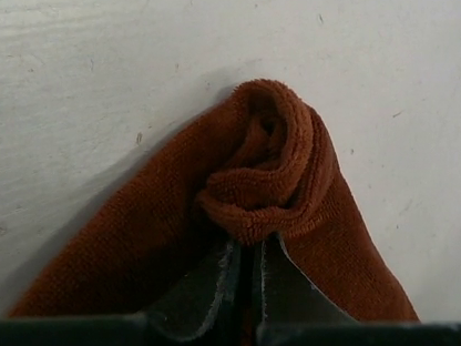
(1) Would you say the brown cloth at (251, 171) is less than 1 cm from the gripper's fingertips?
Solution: No.
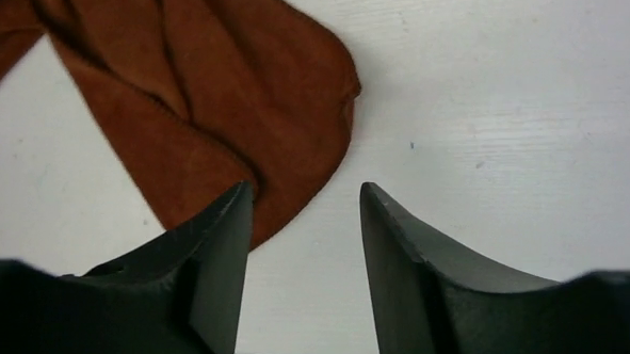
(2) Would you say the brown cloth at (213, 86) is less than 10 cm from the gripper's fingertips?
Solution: No.
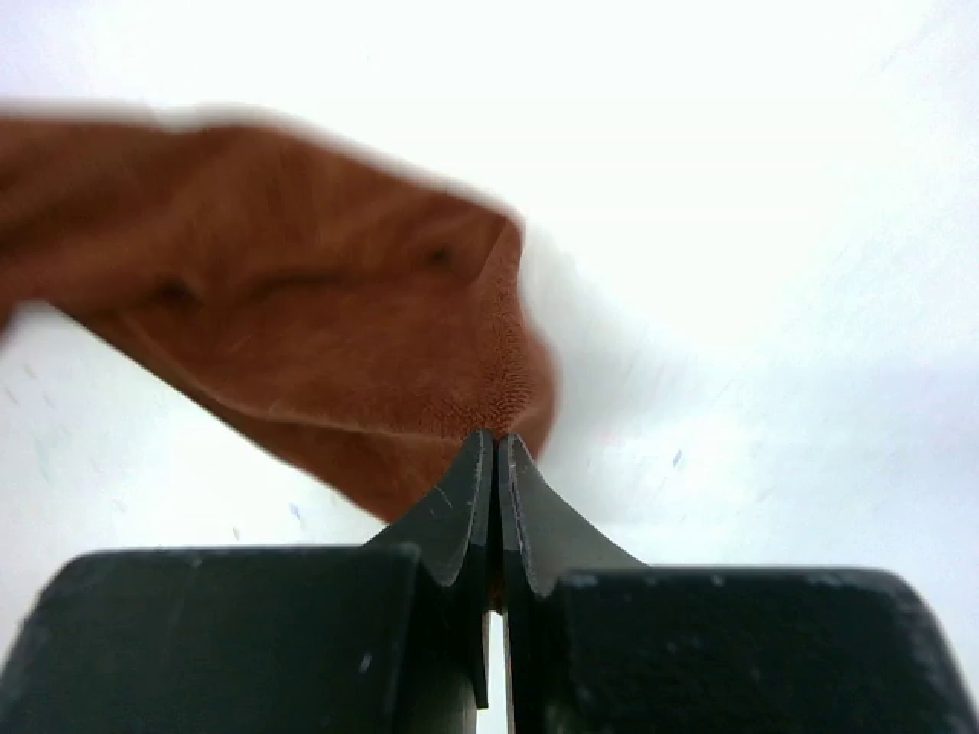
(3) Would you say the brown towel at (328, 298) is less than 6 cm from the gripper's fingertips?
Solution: No.
